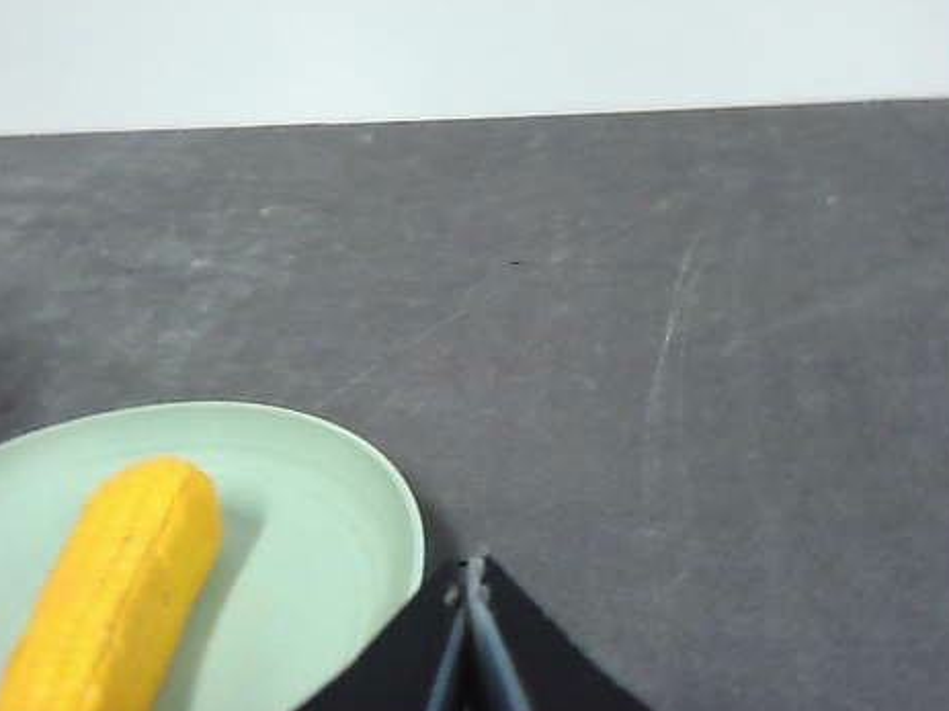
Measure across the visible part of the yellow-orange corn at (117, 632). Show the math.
Real span ≈ 4.2 cm
Edges: (38, 598), (173, 657)
Span in pixels = √((173 - 38)² + (657 - 598)²) = 147 px
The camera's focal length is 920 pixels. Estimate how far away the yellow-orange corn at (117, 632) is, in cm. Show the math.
Distance = focal length · real span / span in pixels = 920 · 4.2 / 147 = 26.3 cm
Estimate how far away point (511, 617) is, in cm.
10.9
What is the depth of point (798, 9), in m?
0.695
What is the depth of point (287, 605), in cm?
30.1
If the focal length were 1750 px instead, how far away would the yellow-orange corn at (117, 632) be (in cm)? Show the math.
Distance = focal length · real span / span in pixels = 1750 · 4.2 / 147 = 50.0 cm
